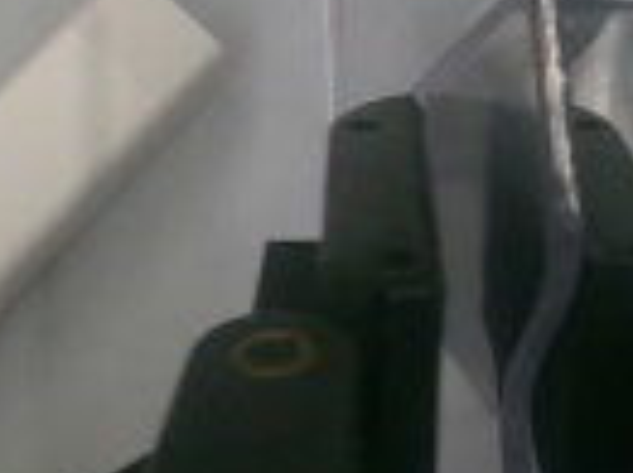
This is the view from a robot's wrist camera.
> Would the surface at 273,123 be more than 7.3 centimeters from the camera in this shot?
yes
